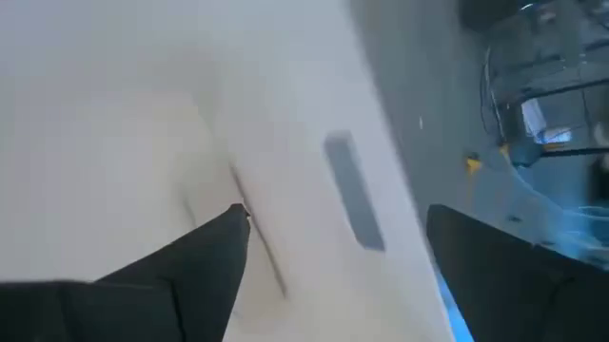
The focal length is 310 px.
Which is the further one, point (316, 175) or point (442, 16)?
point (442, 16)

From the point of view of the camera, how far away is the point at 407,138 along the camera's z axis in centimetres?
197.4

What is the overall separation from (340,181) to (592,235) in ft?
13.88

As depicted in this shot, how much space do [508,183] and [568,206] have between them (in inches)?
54.32

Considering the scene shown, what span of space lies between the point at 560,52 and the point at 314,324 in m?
2.96

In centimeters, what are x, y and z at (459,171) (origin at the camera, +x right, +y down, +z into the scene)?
(114.8, 0.8, 228.1)

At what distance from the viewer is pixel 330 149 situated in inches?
8.87

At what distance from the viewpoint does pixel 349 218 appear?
23.9 cm

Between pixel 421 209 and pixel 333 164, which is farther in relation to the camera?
pixel 421 209

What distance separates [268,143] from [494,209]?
278.4 centimetres

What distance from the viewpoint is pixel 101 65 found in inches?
8.76

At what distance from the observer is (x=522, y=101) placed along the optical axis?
8.676 ft

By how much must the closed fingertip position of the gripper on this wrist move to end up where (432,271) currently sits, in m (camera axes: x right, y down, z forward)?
(0.072, 0.047, 0.089)

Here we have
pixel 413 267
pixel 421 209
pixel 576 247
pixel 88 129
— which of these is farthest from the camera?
pixel 576 247

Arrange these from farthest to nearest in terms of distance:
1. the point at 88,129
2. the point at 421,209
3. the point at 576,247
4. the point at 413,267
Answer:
1. the point at 576,247
2. the point at 421,209
3. the point at 88,129
4. the point at 413,267

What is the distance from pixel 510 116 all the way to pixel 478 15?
903mm

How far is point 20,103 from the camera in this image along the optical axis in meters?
0.21

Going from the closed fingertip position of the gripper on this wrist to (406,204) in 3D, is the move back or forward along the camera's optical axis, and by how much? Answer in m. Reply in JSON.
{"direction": "forward", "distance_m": 0.082}

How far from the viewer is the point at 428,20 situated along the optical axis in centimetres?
220.7

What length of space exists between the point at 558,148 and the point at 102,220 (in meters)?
3.75

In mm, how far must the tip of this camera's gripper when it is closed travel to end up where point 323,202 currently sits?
148

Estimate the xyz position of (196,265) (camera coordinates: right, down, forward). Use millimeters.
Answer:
(-25, 22, 71)

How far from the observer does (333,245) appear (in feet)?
0.88

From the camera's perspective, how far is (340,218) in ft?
0.81

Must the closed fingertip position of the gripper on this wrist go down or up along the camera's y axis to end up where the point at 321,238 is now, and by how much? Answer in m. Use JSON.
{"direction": "down", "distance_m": 0.043}

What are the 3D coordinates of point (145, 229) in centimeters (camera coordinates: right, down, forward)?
(-15.0, 5.6, 29.0)

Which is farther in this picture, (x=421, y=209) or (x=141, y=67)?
(x=421, y=209)
